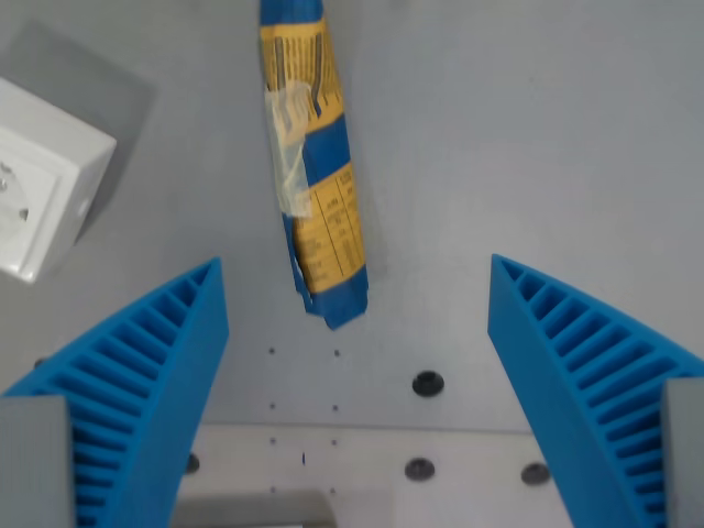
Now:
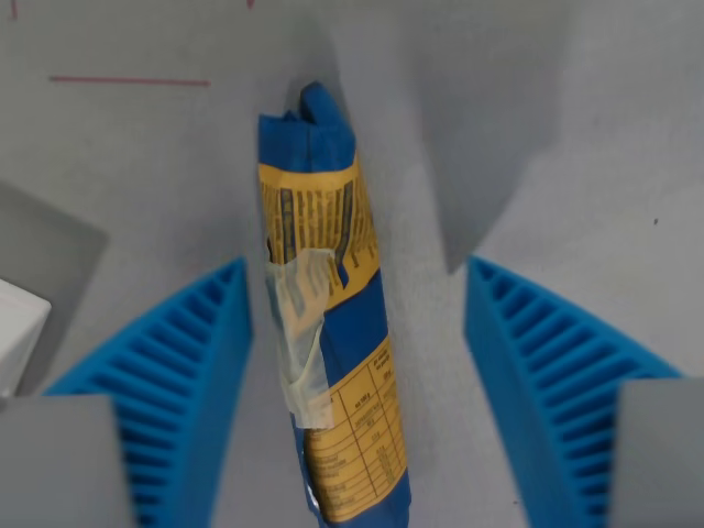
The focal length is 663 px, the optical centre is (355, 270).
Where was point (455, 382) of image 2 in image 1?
[401, 206]
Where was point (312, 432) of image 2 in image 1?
[297, 221]
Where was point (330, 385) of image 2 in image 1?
[309, 186]
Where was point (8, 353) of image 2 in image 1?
[90, 162]
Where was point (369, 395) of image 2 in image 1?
[337, 200]
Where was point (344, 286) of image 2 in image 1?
[318, 117]
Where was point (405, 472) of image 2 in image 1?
[363, 266]
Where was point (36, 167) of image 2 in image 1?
[108, 37]
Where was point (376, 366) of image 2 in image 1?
[342, 182]
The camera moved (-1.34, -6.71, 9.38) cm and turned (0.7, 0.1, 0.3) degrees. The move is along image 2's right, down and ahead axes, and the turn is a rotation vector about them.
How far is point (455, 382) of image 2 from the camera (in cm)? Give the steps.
In image 1: (401, 206)
Lens distortion: small
Corrected for the turn = (401, 206) rotated by (-0.7, -0.1, -0.3) degrees = (399, 214)
Disparity in y = 214 − 382 = -168 px
Pixels from centre = 214 − 270 = -56 px
Depth = (focal length × move down − pixels from centre × move ahead) / disparity = (663 × (-6.71) − (-56) × 9.38) / (-168) = (-4448.73 − (-525.28)) / (-168) = -3923.45 / (-168) = 23.4 cm
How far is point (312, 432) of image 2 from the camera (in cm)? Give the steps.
In image 1: (297, 221)
Lens distortion: small
Corrected for the turn = (297, 221) rotated by (-0.7, -0.1, -0.3) degrees = (296, 229)
Disparity in y = 229 − 432 = -203 px
Pixels from centre = 229 − 270 = -41 px
Depth = (focal length × move down − pixels from centre × move ahead) / disparity = (663 × (-6.71) − (-41) × 9.38) / (-203) = (-4448.73 − (-384.58)) / (-203) = -4064.15 / (-203) = 20.0 cm
